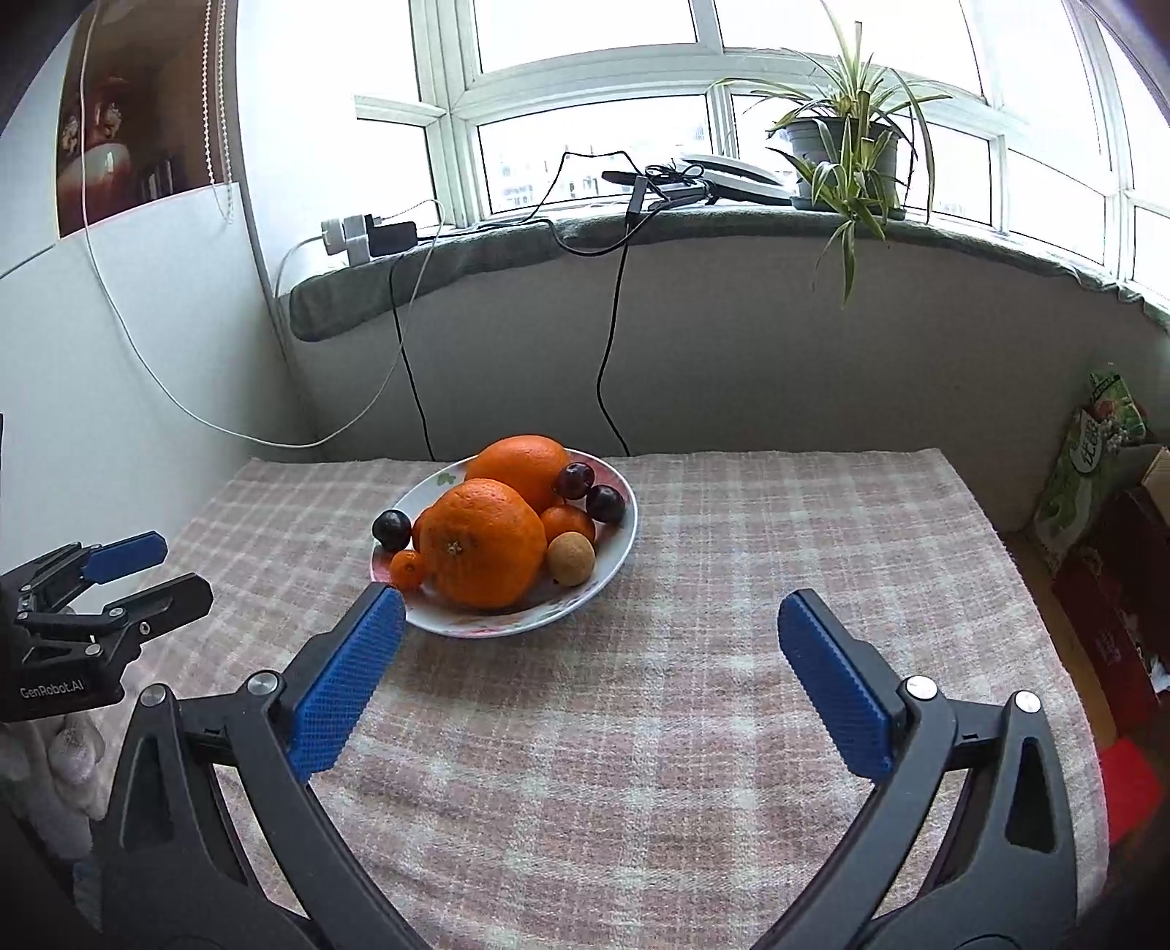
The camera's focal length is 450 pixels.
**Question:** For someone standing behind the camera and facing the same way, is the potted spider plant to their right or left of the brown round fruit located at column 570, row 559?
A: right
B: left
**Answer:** A: right

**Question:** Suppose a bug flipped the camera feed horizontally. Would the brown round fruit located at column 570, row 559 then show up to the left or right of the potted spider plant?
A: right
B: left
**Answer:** A: right

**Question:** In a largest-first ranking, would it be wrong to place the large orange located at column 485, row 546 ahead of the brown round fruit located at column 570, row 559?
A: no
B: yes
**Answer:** A: no

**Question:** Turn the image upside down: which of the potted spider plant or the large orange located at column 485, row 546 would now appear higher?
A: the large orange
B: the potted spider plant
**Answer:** A: the large orange

